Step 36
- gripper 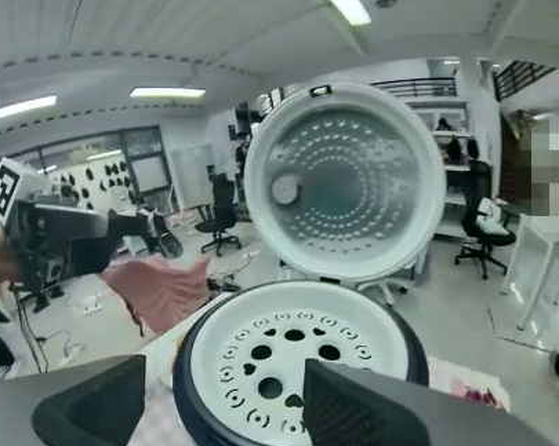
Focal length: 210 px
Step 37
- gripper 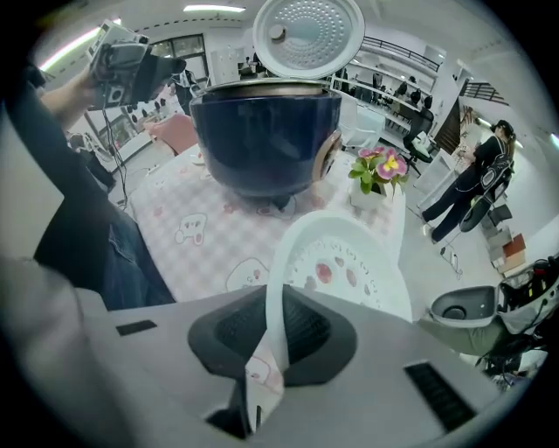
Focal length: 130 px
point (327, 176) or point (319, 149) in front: point (319, 149)
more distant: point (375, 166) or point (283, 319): point (375, 166)
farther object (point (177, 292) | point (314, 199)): point (314, 199)
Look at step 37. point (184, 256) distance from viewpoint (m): 0.241
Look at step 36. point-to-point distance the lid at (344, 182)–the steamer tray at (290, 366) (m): 0.242
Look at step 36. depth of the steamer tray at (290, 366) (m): 0.208
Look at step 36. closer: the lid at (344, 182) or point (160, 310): lid at (344, 182)
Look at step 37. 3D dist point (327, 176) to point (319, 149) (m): 0.192
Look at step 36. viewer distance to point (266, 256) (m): 2.702
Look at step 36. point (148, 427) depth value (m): 0.218
